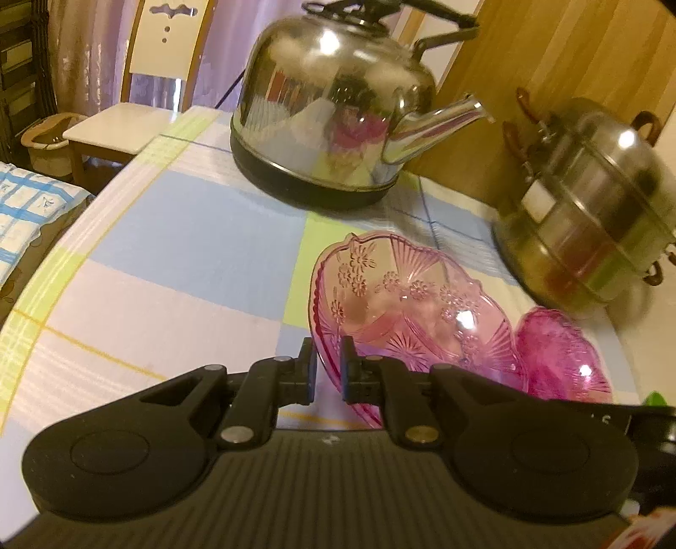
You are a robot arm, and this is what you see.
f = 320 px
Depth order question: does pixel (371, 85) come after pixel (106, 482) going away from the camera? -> Yes
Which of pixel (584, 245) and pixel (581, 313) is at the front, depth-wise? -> Pixel (584, 245)
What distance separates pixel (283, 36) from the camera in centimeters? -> 23.9 cm
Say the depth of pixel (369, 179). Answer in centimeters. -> 32.5 cm
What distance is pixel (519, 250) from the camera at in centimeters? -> 37.5 cm
